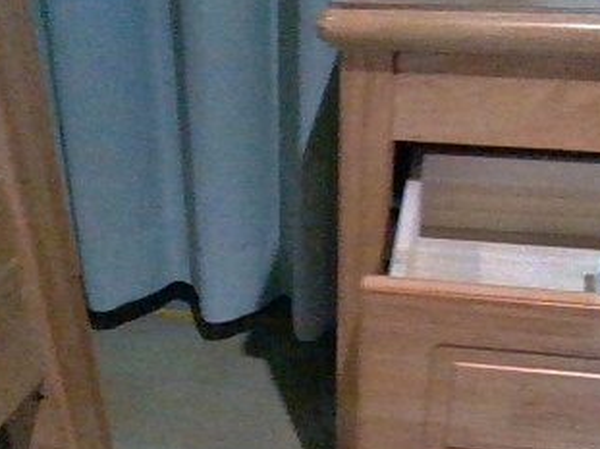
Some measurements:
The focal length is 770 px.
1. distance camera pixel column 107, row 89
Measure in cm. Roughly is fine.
94 centimeters
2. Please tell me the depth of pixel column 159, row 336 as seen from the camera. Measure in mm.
1075 millimeters
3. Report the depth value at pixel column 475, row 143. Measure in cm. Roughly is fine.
54 centimeters
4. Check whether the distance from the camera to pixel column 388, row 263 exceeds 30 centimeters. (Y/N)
Y
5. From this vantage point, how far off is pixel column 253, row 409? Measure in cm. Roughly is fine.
91 centimeters
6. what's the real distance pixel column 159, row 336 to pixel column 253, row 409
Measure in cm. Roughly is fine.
22 centimeters
